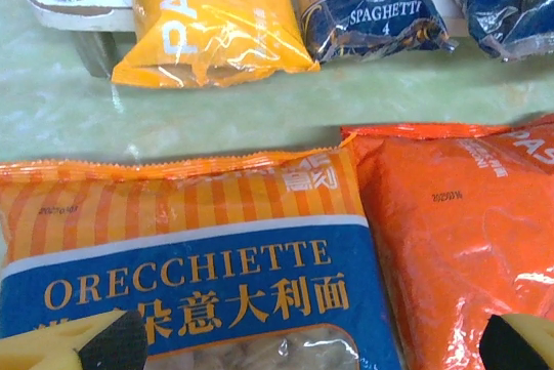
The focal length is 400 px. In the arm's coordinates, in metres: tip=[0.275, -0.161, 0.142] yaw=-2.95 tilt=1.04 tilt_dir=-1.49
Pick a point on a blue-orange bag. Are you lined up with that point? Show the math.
Blue-orange bag: pixel (188, 295)
Where the gripper would land if it went straight down: (281, 348)
Error right in the image ≈ -0.038 m
Error up in the image ≈ 0.018 m
Image right, in the arm's axes = (cos(yaw), sin(yaw)) = (cos(-2.95), sin(-2.95)) = (-0.982, -0.190)
Image up, in the arm's axes = (-sin(yaw), cos(yaw)) = (0.190, -0.982)
Move = error right × image right + error up × image up = -0.038 × (-0.982, -0.190) + 0.018 × (0.190, -0.982) = (0.041, -0.010) m
Goal = tip + move = (0.275, -0.161) + (0.041, -0.010) = (0.316, -0.171) m
Length of the move = √(0.041² + (-0.010)²) = 0.042 m
Lined up (within 0.02 m)? 0.042 ≥ 0.02, so no
